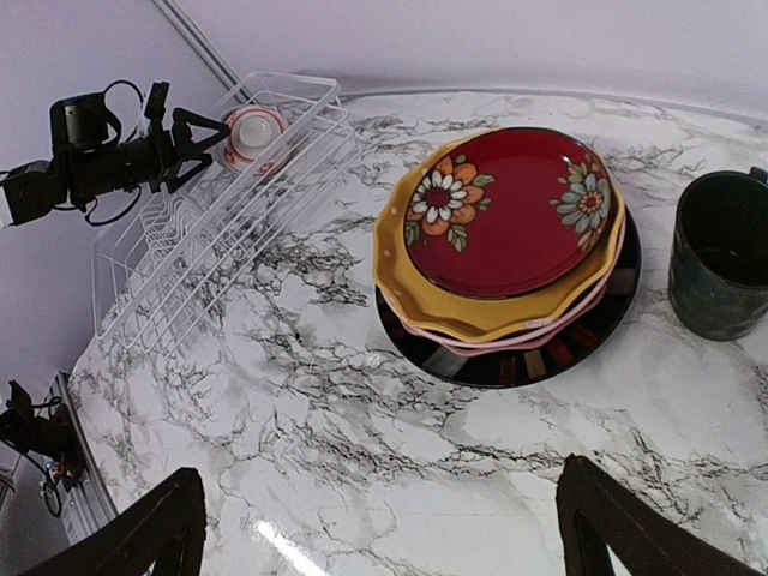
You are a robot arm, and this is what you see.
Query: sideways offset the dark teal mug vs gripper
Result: right 10.1 inches
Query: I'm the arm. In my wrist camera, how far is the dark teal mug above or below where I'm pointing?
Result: up 0.9 inches
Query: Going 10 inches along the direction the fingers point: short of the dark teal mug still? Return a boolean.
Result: false
